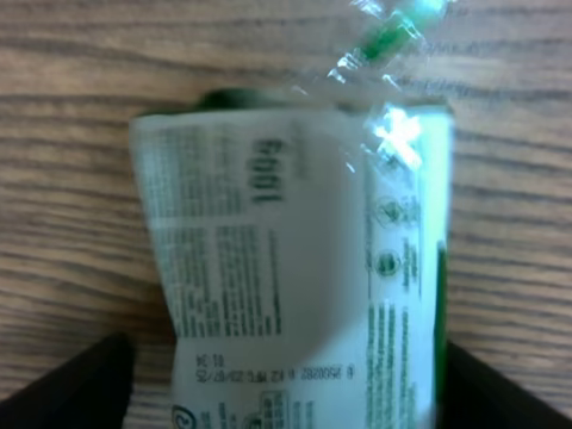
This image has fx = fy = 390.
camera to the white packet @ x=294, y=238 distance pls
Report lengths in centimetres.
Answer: 6.5
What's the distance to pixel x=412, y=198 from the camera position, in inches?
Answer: 2.5
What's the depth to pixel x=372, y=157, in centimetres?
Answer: 6.2
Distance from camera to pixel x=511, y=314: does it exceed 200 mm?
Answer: no
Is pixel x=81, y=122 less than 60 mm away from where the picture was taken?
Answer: no
